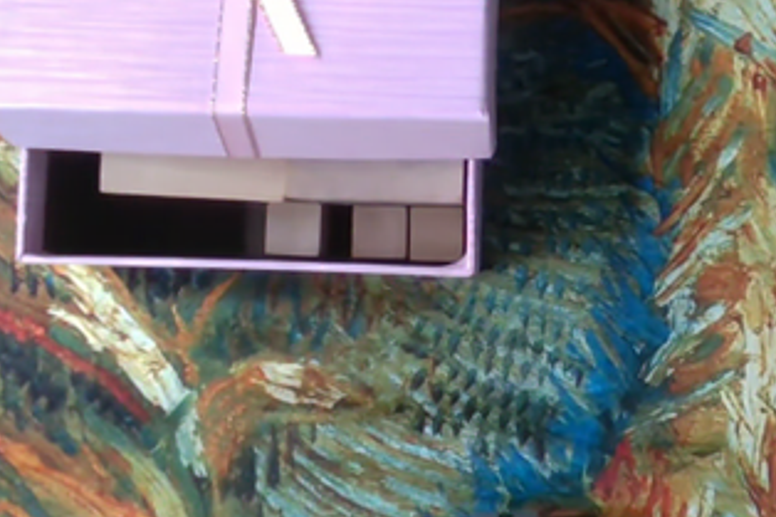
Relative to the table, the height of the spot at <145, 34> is 9.2 cm.
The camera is 41.7 cm above the table.
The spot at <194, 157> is 6.6 cm above the table.
